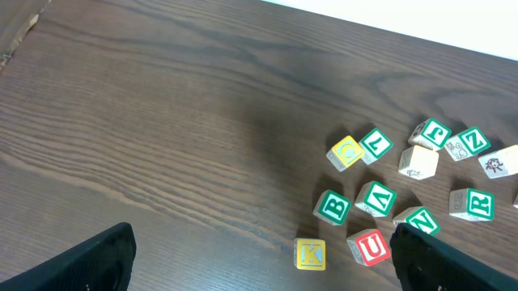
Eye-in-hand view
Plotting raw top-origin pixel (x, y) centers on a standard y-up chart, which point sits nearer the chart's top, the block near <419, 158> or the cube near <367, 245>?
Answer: the cube
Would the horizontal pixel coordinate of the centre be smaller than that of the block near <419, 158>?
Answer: yes
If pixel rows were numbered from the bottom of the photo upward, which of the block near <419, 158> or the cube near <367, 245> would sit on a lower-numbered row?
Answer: the cube
